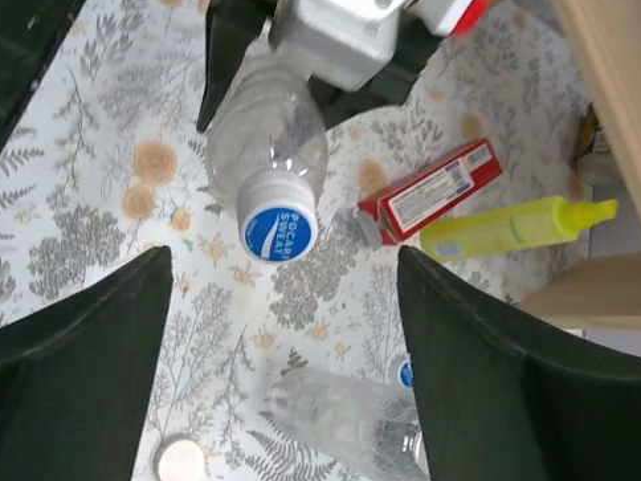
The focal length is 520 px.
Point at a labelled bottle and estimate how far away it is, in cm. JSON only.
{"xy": [268, 150], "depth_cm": 21.8}
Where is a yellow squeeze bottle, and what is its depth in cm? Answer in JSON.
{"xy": [547, 220], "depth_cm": 44.9}
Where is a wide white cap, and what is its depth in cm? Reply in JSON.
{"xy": [277, 203], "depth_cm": 18.7}
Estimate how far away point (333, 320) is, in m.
0.515
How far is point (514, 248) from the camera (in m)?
0.495
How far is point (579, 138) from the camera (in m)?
0.763
